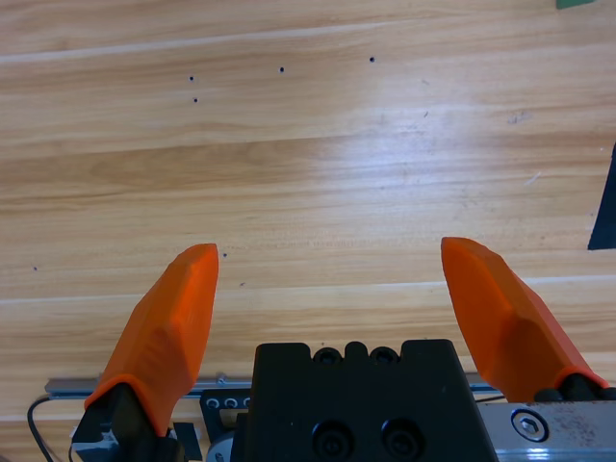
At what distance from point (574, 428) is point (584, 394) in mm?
15

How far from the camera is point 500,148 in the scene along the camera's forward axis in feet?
0.981

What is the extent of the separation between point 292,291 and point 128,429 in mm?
290

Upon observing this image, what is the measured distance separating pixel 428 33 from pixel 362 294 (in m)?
0.224

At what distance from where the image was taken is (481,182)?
31.1 cm

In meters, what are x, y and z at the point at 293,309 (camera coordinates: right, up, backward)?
(-0.014, -0.074, -0.373)

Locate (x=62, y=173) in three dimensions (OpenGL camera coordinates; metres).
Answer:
(-0.212, 0.052, -0.324)

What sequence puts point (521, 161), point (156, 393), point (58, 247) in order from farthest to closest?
1. point (58, 247)
2. point (521, 161)
3. point (156, 393)

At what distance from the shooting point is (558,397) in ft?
0.252

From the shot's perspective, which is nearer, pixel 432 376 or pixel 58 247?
pixel 432 376

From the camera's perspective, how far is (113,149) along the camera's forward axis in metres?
0.313

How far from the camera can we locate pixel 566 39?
26.5 centimetres

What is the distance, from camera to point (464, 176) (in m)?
0.310

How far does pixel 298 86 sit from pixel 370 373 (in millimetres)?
256

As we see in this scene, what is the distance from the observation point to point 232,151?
31.0 centimetres

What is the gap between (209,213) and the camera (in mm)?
334

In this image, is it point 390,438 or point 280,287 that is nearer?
point 390,438

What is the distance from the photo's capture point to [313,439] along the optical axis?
0.061 meters

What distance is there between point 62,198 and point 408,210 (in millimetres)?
305

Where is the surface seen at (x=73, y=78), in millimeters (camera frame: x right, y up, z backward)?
(-181, 121, -291)

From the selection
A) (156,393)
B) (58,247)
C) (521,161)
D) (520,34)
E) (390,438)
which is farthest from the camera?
(58,247)

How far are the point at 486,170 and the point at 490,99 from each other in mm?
56

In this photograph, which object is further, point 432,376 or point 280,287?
point 280,287
